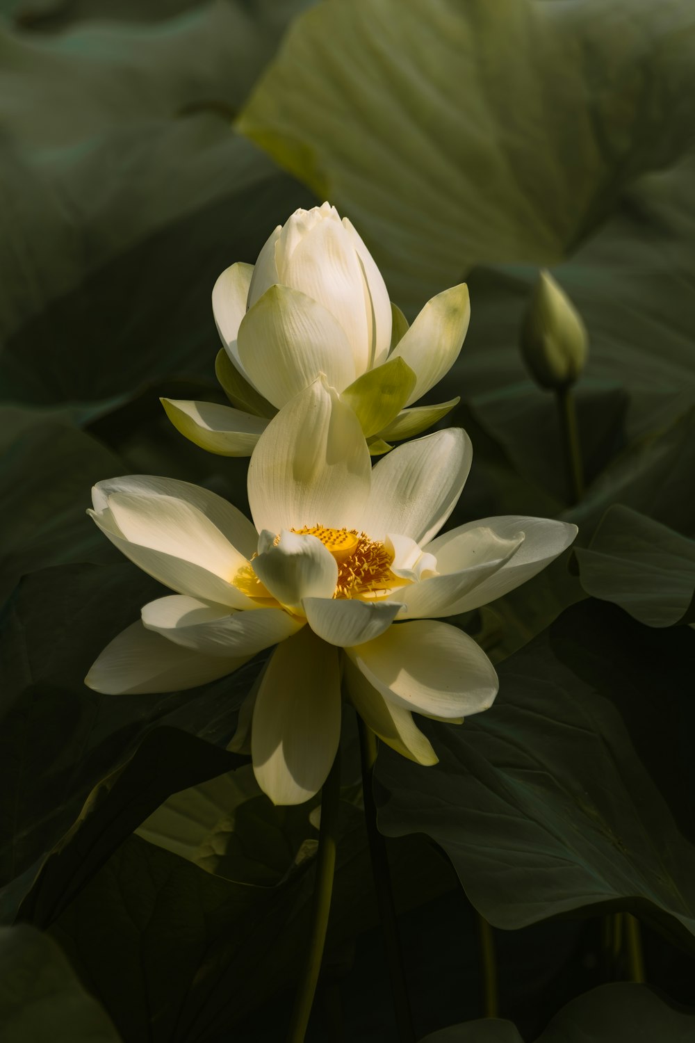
Q: So how far away from us is the outer petal located at (297, 719) in this picture? Answer in a sentence.
A: Its depth is about 66.1 cm.
Q: So how far away from us is the white lotus flower located at (320, 588) in this picture? Answer in a sentence.
A: Its depth is about 64.3 cm.
Q: So how far away from us is the surface at (384, 651) in this picture? Answer in a sentence.
A: Its depth is about 66.6 cm.
Q: So how far away from us is the surface at (56, 584) in this picture? Answer in a sentence.
A: Its depth is about 86.3 cm.
